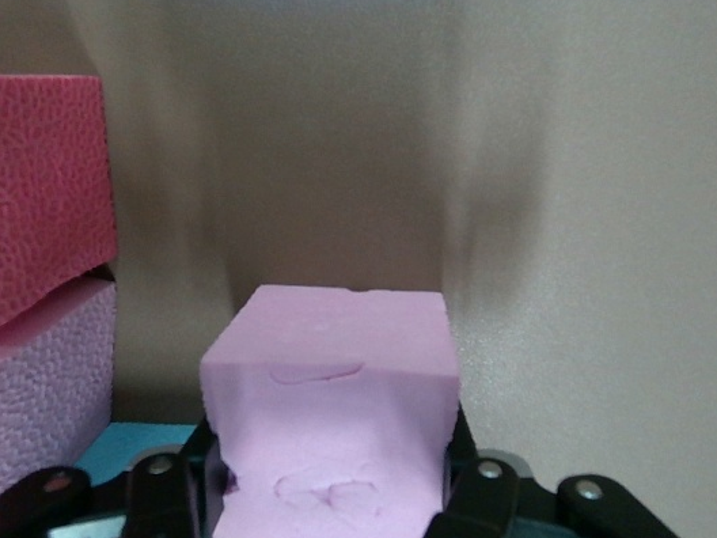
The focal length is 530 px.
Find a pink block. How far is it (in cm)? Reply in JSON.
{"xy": [22, 185], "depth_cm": 13.2}
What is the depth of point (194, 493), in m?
0.116
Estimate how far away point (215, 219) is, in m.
0.174
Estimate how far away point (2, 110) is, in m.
0.125
